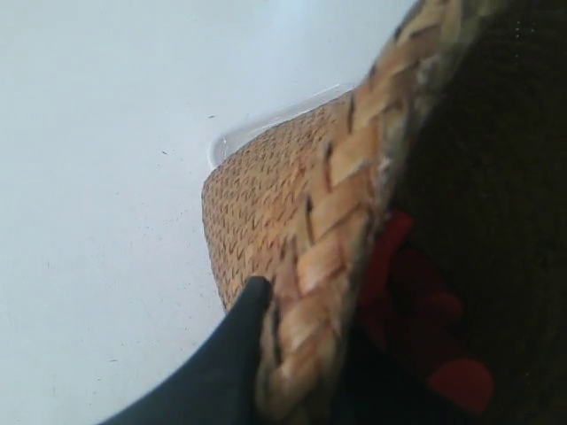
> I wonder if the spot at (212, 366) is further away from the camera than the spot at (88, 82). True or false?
false
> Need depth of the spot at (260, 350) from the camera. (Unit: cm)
about 8.0 cm
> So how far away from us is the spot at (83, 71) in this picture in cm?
about 43.6 cm
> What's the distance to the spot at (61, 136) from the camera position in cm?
about 40.8 cm
